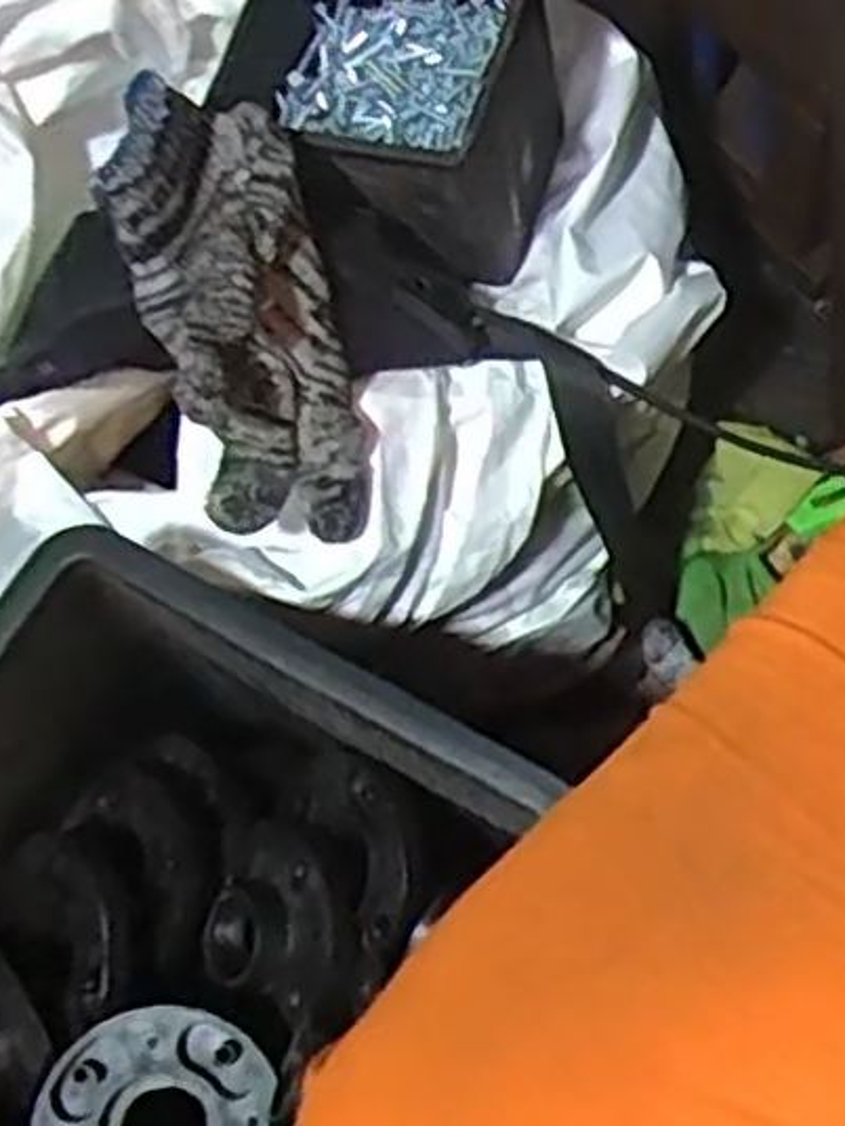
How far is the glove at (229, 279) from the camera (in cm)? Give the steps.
Opposite edges: (142, 71), (270, 524)
Real size ~ 19.4 cm
Size in the image = sqrt((270 - 142)**2 + (524 - 71)**2) = 471 px
Focal length ~ 1290 px
Depth = focal length * real size / size in the image = 1290 * 19.4 / 471 = 53.1 cm
